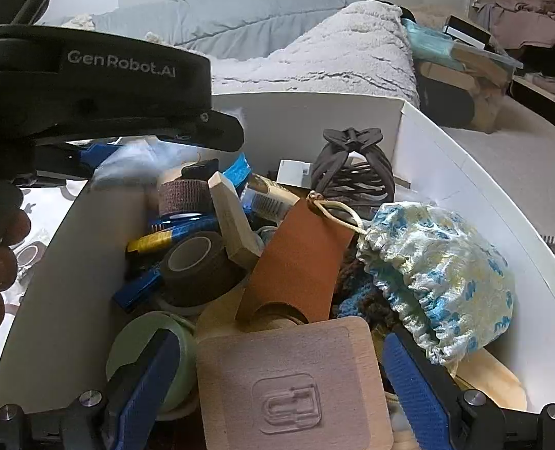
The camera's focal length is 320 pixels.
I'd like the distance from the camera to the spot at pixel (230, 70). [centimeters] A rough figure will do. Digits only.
49
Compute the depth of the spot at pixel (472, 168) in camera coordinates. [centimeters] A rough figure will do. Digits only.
20
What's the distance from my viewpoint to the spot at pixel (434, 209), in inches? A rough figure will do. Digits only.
6
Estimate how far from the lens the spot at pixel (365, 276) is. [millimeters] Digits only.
161
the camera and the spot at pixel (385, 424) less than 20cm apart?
Yes
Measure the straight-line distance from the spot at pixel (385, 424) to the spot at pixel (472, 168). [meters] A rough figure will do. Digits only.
0.19
